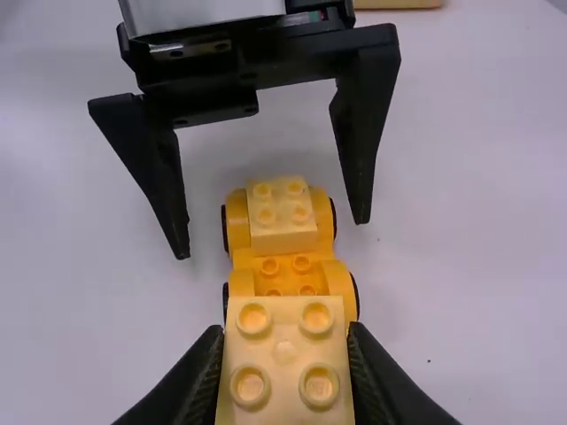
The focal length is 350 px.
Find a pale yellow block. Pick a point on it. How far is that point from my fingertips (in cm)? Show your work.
Where the fingertips would meet: at (287, 343), depth ≈ 9.5 cm
Pale yellow block: at (280, 205), depth ≈ 16.8 cm
Ahead = object depth − fingertip depth = 16.8 − 9.5 = 7.3 cm
Right of the fingertips ≈ -0.3 cm
Down from the fingertips ≈ -4.0 cm
Straight-line distance = √(ahead² + right² + down²) = √(7.3² + (-0.3)² + (-4.0)²) = 8.3 cm
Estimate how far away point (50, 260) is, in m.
0.192
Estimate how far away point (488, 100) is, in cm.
29.8
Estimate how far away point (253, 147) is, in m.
0.253
